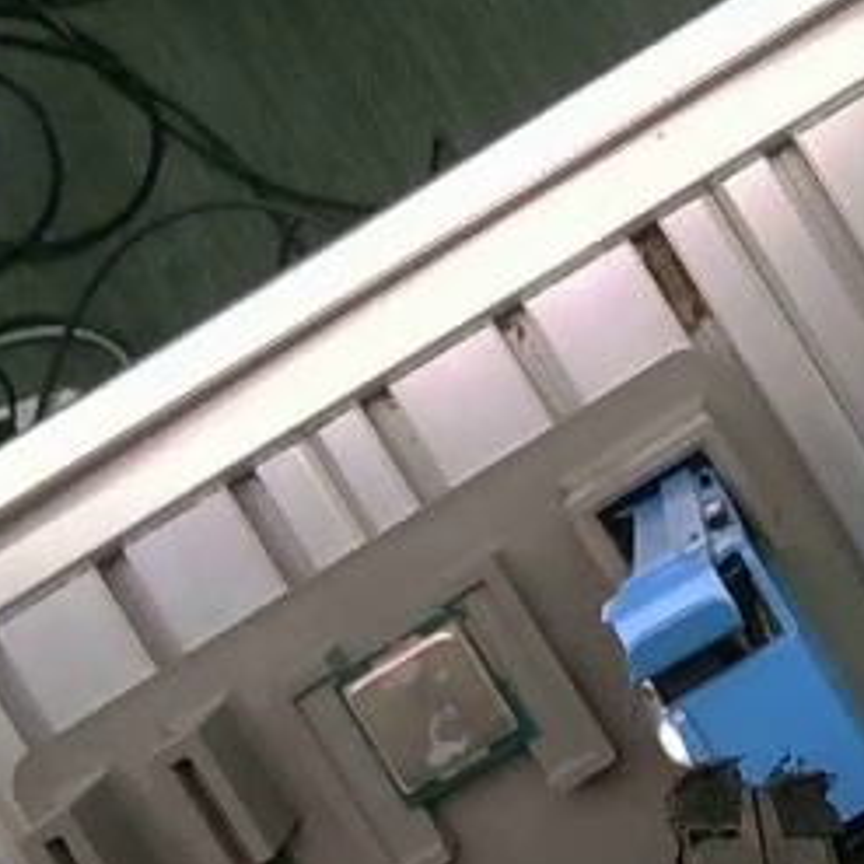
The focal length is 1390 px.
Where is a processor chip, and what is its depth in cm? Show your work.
Pixel: (432, 708)
Edge pixels: (392, 648), (466, 766)
Size in the image = sqrt((466 - 392)^2 + (766 - 648)^2) = 139 px
Real size ≈ 3.4 cm
Distance from the camera = focal length * real size / size in the image = 1390 * 3.4 / 139 = 34.0 cm
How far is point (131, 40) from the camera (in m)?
1.168
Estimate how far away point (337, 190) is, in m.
1.164
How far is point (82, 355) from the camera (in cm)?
117.2
